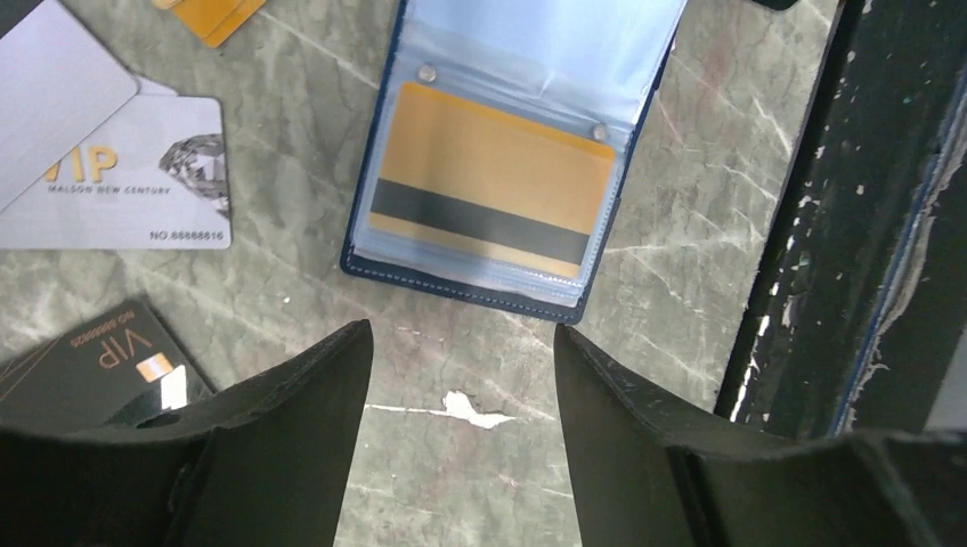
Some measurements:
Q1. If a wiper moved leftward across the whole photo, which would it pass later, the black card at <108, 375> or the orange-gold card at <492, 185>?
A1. the black card

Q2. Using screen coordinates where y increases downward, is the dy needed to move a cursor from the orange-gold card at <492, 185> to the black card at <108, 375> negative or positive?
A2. positive

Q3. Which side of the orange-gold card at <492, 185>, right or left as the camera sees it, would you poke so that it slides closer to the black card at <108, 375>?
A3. right

